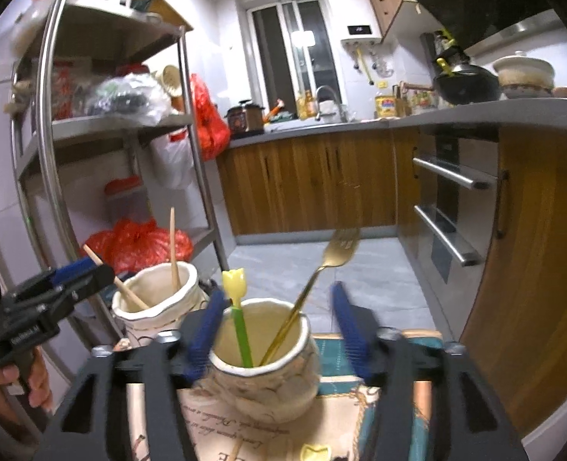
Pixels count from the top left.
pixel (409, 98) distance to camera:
1395 mm
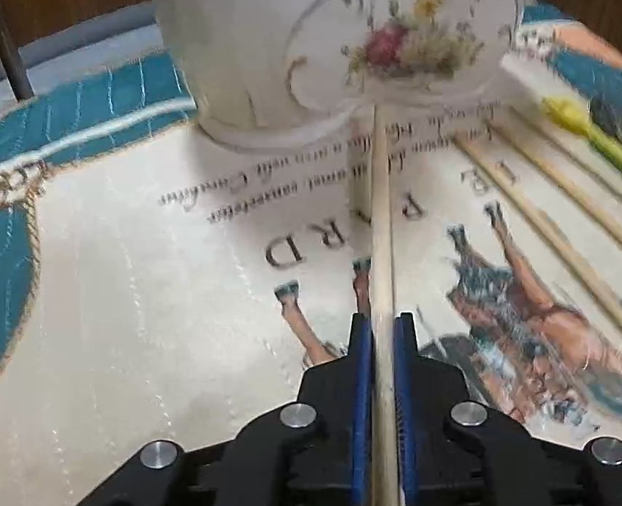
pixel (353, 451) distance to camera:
74 mm
